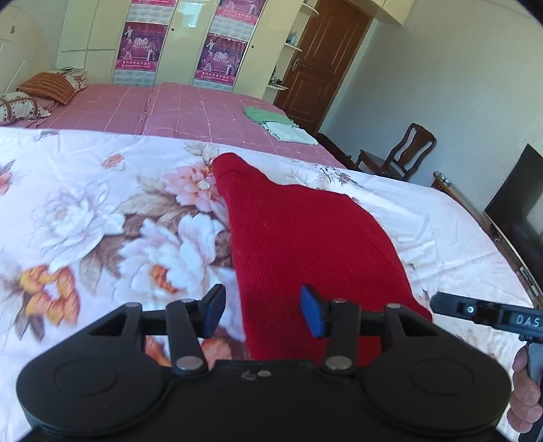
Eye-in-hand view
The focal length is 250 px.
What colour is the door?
Dark brown
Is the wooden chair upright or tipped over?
The wooden chair is upright.
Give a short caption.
Red garment on a floral bed sheet
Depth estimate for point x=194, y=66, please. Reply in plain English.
1.79 meters, roughly.
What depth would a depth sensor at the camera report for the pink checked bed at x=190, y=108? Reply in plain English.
The depth is 1.14 meters.
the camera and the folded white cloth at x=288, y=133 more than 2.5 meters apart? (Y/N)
N
